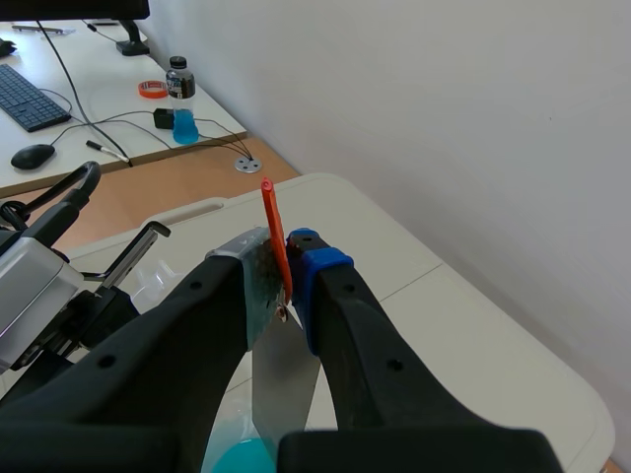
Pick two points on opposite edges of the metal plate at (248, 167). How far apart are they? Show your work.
Physical size ≈ 7.1 cm
Edges: (235, 164), (261, 166)
Size in the image = √((261 − 235)² + (166 − 164)²) = 26 px
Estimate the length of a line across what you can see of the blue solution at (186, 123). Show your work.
Physical size ≈ 9.2 cm
Edges: (186, 109), (186, 144)
Size in the image = 144 − 109 = 35 px
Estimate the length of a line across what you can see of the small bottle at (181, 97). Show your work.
Physical size ≈ 22.9 cm
Edges: (178, 56), (185, 144)
Size in the image = √((185 − 178)² + (144 − 56)²) = 88 px
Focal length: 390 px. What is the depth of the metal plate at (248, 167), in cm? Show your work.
Depth = focal length × physical size / size in the image = 390 × 7.1 / 26 = 106.5 cm
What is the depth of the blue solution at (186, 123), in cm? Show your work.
Depth = focal length × physical size / size in the image = 390 × 9.2 / 35 = 102.5 cm
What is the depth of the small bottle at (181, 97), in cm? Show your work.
Depth = focal length × physical size / size in the image = 390 × 22.9 / 88 = 101.5 cm
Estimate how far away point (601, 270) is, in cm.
53.9
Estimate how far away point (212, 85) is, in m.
1.26
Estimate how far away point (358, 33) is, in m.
0.73
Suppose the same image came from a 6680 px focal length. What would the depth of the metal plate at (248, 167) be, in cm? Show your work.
Depth = focal length × physical size / size in the image = 6680 × 7.1 / 26 = 1824.2 cm
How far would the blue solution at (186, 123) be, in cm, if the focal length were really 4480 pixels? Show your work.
Depth = focal length × physical size / size in the image = 4480 × 9.2 / 35 = 1177.6 cm
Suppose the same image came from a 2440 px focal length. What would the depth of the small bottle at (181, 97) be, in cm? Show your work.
Depth = focal length × physical size / size in the image = 2440 × 22.9 / 88 = 635.0 cm
